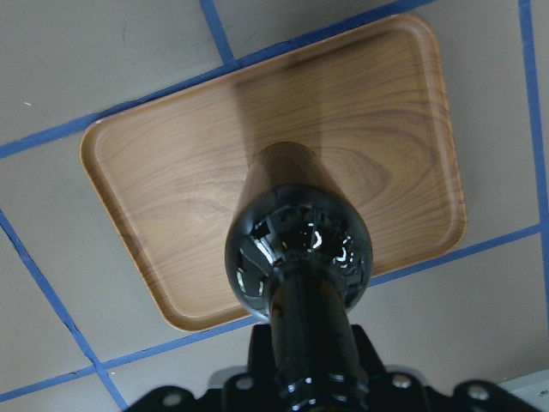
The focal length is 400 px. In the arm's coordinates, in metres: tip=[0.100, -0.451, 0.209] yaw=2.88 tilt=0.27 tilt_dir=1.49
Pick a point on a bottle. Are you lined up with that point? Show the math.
Bottle: at (297, 248)
Going straight down, the gripper lands at: (279, 186)
Error right in the image ≈ -0.002 m
Error up in the image ≈ 0.031 m (as if seen from straight overhead; perspective puts the point's pixel below the landing spot)
Image right, in the arm's axes = (cos(yaw), sin(yaw)) = (cos(2.88), sin(2.88)) = (-0.966, 0.259)
Image up, in the arm's axes = (-sin(yaw), cos(yaw)) = (-0.259, -0.966)
Move = error right * image right + error up * image up = -0.002 * (-0.966, 0.259) + 0.031 * (-0.259, -0.966) = (-0.006, -0.030) m
Goal = tip + move = (0.100, -0.451) + (-0.006, -0.030) = (0.094, -0.481) m
Length of the move = sqrt((-0.006)^2 + (-0.030)^2) = 0.031 m
Lined up (within 0.02 m)? 0.031 >= 0.02, so no
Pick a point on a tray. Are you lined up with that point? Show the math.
Tray: at (171, 197)
Going straight down, the gripper lands at: (279, 186)
Error right in the image ≈ -0.096 m
Error up in the image ≈ -0.008 m
Image right, in the arm's axes = (cos(yaw), sin(yaw)) = (cos(2.88), sin(2.88)) = (-0.966, 0.259)
Image up, in the arm's axes = (-sin(yaw), cos(yaw)) = (-0.259, -0.966)
Move = error right * image right + error up * image up = -0.096 * (-0.966, 0.259) + (-0.008) * (-0.259, -0.966) = (0.095, -0.017) m
Goal = tip + move = (0.100, -0.451) + (0.095, -0.017) = (0.195, -0.468) m
Length of the move = sqrt(0.095^2 + (-0.017)^2) = 0.097 m
Lined up (within 0.02 m)? 0.097 >= 0.02, so no
